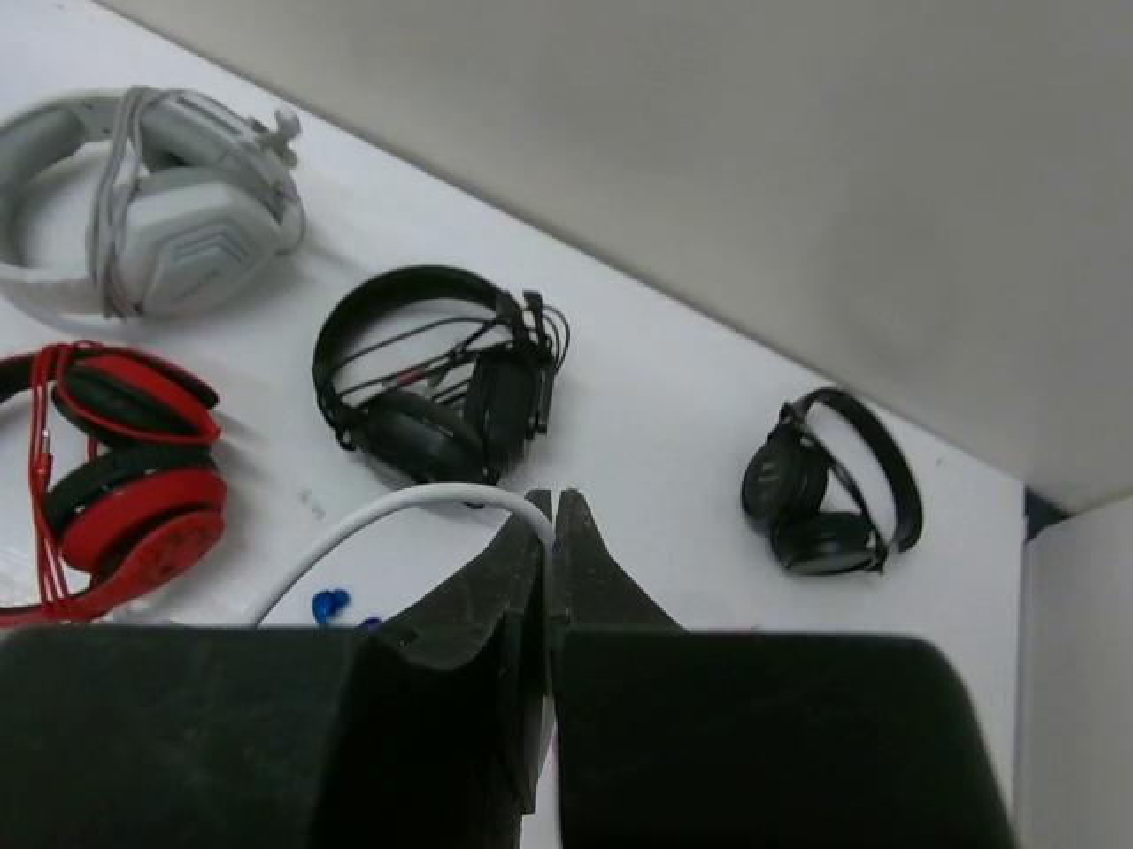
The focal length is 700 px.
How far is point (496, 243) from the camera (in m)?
0.603
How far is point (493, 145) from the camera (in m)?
0.567
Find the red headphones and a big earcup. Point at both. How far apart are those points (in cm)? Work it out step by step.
Red headphones: at (135, 513), depth ≈ 35.8 cm
Big earcup: at (501, 397), depth ≈ 45.8 cm
Gap across the image ≈ 19.1 cm
Depth gap = 45.8 - 35.8 = 10.0 cm
Total distance = sqrt(gap across the image^2 + depth gap^2) = sqrt(19.1^2 + 10.0^2) = 21.6 cm
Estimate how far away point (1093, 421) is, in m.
0.562
